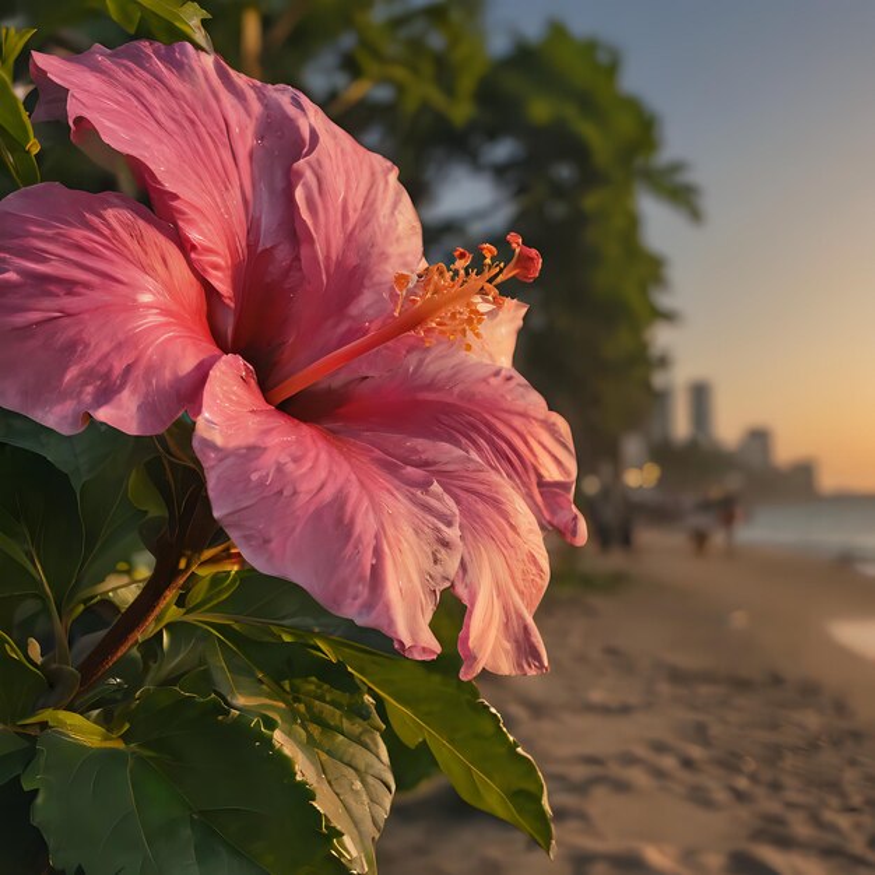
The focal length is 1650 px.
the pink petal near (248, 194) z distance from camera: 33cm
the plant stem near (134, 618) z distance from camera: 31cm
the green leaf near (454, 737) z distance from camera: 34cm
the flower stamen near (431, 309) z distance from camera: 34cm
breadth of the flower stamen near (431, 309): 2cm
